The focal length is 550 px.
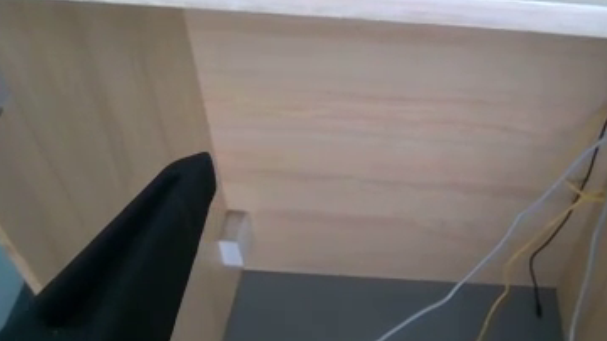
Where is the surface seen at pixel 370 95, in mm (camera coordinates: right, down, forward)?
(112, -123, 922)

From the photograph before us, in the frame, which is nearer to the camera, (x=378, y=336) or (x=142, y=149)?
(x=142, y=149)

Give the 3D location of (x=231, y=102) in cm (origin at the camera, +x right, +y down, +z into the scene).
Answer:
(-11.7, -11.4, 97.4)

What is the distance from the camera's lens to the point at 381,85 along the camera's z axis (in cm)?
90.5

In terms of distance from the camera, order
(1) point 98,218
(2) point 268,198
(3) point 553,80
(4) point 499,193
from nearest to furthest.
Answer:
(1) point 98,218, (3) point 553,80, (4) point 499,193, (2) point 268,198

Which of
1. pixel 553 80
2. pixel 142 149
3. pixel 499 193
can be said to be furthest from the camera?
pixel 499 193

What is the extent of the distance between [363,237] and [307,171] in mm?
208

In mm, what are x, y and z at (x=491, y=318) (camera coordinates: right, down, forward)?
(404, 320, 1138)

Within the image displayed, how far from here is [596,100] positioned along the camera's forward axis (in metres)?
0.851

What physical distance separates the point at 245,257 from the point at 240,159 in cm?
21.8

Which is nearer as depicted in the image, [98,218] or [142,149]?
[98,218]

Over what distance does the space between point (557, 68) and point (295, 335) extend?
74.2 centimetres

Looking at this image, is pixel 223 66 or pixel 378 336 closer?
pixel 223 66

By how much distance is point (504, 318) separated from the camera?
44.61 inches

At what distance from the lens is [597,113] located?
0.868 meters

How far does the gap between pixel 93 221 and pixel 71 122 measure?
11.7 centimetres

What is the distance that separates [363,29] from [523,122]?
318 mm

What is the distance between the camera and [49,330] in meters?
0.087

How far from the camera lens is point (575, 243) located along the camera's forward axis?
41.59 inches

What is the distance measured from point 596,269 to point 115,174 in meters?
0.832

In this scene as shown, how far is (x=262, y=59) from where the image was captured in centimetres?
90.9

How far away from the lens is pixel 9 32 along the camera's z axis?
509 mm

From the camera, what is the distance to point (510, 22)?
0.931ft
